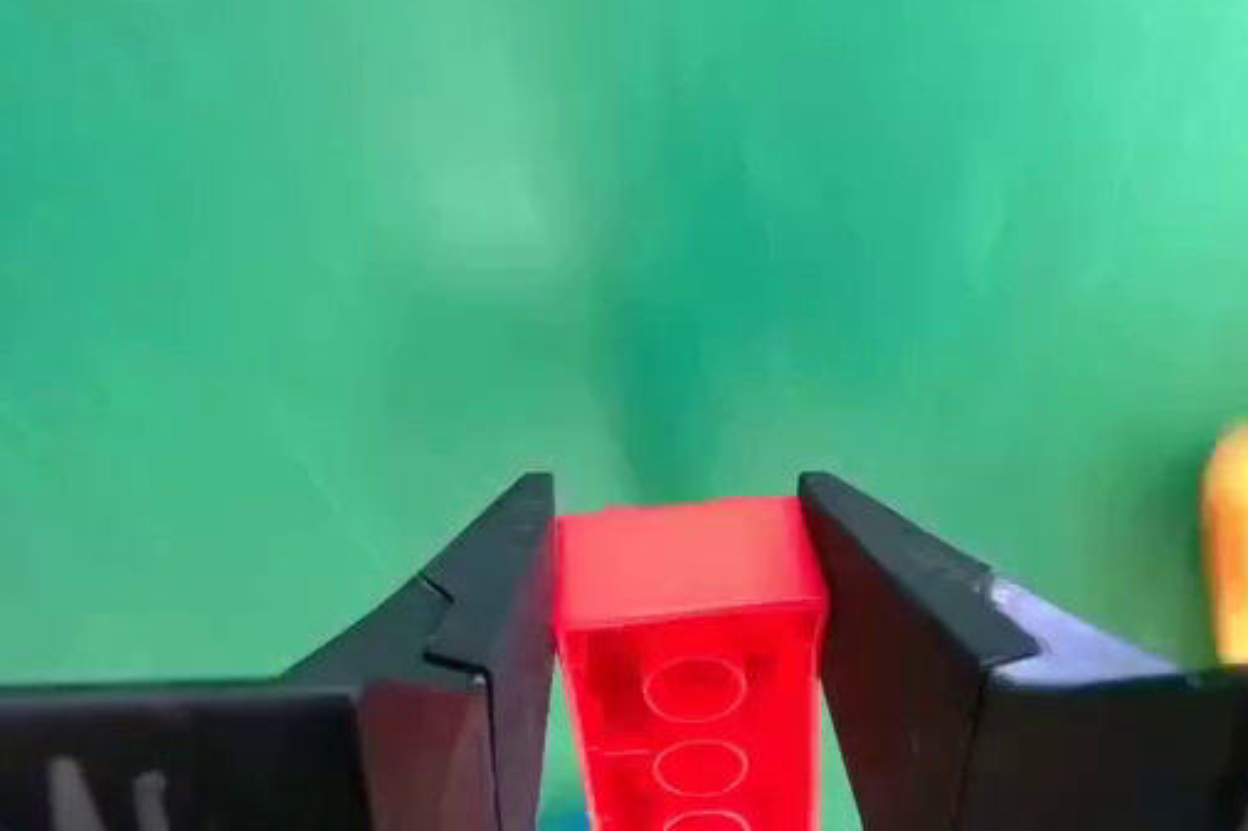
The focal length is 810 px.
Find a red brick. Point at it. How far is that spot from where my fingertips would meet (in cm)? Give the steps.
Where the fingertips would meet: pixel (698, 521), depth ≈ 10.9 cm
Red brick: pixel (686, 622), depth ≈ 8.7 cm
Forward = object depth - fingertip depth = 8.7 - 10.9 = -2.2 cm
Right of the fingertips ≈ -0.3 cm
Down from the fingertips ≈ 0.7 cm
Total distance = √(forward² + right² + down²) = √((-2.2)² + (-0.3)² + 0.7²) = 2.3 cm
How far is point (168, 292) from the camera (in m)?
0.172
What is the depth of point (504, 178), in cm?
16.6
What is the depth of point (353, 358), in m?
0.174
